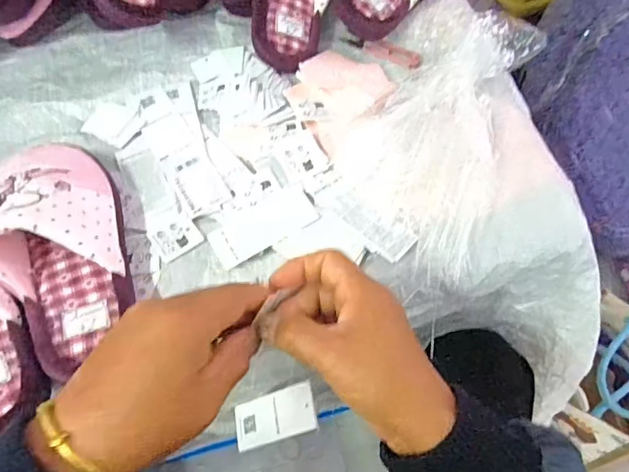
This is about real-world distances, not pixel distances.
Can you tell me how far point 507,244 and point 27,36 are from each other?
59.0 centimetres

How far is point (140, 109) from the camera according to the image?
535 millimetres

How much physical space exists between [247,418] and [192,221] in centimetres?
20.7

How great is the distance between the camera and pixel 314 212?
0.441 m

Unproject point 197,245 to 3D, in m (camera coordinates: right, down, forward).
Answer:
(-0.106, 0.008, 0.445)

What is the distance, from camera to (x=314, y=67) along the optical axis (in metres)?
0.531

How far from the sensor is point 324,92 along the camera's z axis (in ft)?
1.705

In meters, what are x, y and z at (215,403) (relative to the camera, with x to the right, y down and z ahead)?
(-0.054, 0.092, 0.267)

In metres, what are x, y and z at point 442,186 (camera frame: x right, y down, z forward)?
(0.118, -0.046, 0.436)

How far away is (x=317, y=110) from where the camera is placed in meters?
0.503

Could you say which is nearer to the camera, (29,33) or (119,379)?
(119,379)

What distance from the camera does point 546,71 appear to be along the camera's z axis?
891 millimetres

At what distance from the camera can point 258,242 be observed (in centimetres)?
43.6

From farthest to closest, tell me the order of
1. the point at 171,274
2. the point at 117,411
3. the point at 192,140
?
the point at 192,140 → the point at 171,274 → the point at 117,411

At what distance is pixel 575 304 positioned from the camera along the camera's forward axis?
0.483 metres

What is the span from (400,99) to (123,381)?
35.4cm

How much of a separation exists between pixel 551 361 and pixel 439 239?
0.241 meters

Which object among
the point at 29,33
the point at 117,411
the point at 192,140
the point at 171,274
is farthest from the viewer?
the point at 29,33

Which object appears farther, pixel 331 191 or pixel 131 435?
pixel 331 191

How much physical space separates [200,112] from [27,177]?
0.179 meters

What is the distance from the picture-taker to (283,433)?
46.6cm

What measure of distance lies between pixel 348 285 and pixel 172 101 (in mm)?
344

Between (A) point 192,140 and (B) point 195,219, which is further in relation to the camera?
(A) point 192,140
